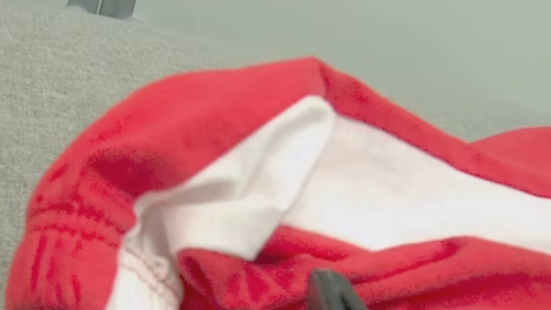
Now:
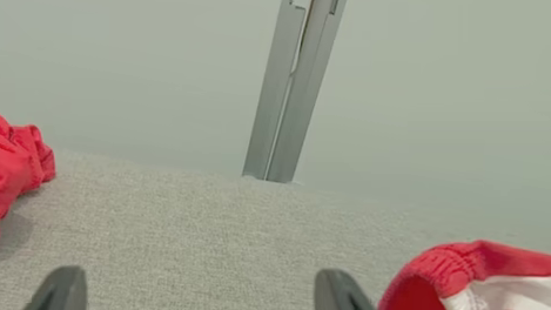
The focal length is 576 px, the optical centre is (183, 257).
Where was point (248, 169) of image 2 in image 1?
[74, 0]
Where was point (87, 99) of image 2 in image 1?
out of view
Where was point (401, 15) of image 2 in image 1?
out of view
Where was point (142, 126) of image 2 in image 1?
out of view
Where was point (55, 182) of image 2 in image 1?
out of view
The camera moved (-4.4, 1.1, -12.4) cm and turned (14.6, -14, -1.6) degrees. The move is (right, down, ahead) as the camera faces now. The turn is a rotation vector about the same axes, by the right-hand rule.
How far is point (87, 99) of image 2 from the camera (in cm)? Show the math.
Match in image 1: out of view, so can't triangulate
Depth ~ 75.6 cm
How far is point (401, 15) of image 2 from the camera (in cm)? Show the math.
Match in image 1: out of view, so can't triangulate
Depth ~ 69.8 cm
